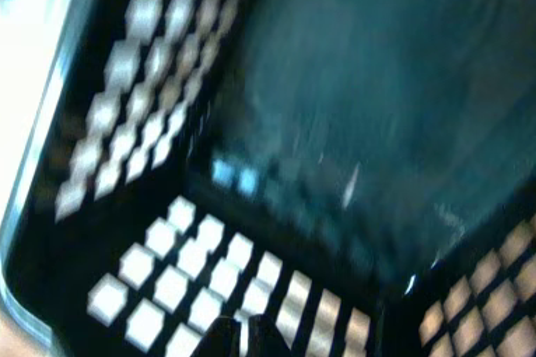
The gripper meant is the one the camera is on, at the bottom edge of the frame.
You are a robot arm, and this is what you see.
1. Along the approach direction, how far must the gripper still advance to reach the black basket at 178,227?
5.9 centimeters
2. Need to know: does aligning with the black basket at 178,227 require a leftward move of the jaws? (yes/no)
yes
